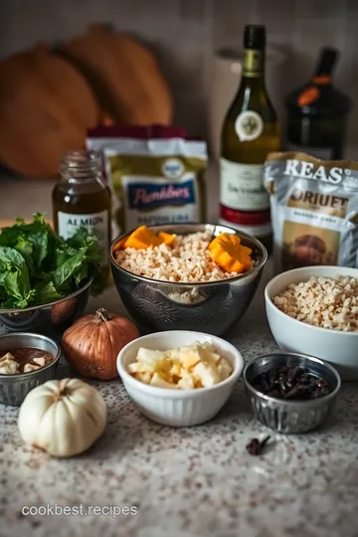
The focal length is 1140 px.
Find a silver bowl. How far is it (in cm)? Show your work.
Location: (203, 295)
Endpoints: (121, 297), (259, 281)
Apparent span = sqrt((259 - 121)^2 + (297 - 281)^2) = 139 px
True span: about 14.6 cm
Distance from the camera = focal length * true span / apparent span = 1140 * 14.6 / 139 = 119.7 cm
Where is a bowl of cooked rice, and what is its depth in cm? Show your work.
Location: (187, 277)
Endpoints: (113, 277), (259, 277)
Apparent span = 259 - 113 = 146 px
True span: about 15.5 cm
Distance from the camera = focal length * true span / apparent span = 1140 * 15.5 / 146 = 121.0 cm
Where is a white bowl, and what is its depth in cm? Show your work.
Location: (178, 399)
Endpoints: (119, 375), (233, 387)
Apparent span = sqrt((233 - 119)^2 + (387 - 375)^2) = 115 px
True span: about 10.8 cm
Distance from the camera = focal length * true span / apparent span = 1140 * 10.8 / 115 = 107.1 cm
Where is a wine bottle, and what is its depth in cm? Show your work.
Location: (248, 146)
Endpoints: (246, 232), (254, 25)
Apparent span = sqrt((254 - 246)^2 + (232 - 25)^2) = 207 px
True span: about 25.4 cm
Distance from the camera = focal length * true span / apparent span = 1140 * 25.4 / 207 = 139.9 cm
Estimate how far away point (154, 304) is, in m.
1.197
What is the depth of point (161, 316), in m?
1.204
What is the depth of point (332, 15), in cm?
167.3
